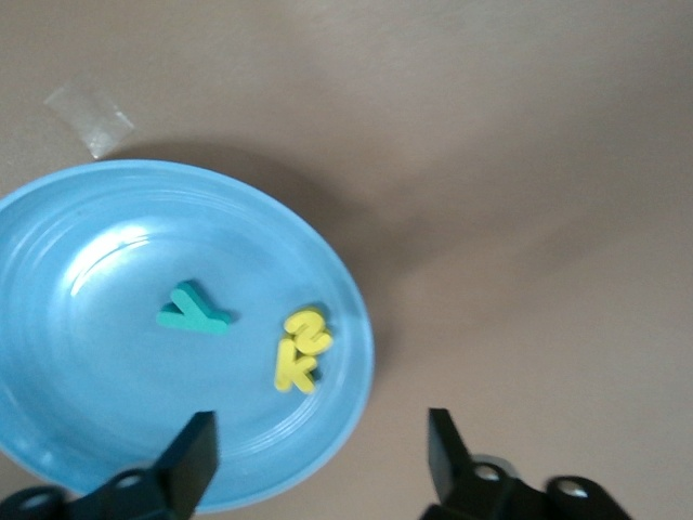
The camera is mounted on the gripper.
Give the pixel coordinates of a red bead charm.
This photo doesn't show any red bead charm.
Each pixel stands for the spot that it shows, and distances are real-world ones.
How far off is the point at <195, 358> from the point at <415, 221>? Answer in a sentence.
My estimate is 138 mm.
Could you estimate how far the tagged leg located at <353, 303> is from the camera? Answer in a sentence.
I can't answer that: there isn't a tagged leg in the photo.
What's the distance to the blue plate located at <96, 324> from the camera position? Tell me briefly.
Depth: 213 mm.
How far would I have to move to get from the point at <315, 224> to the point at <304, 271> in a straight line? Tell me briefly.
Somewhere around 24 mm.
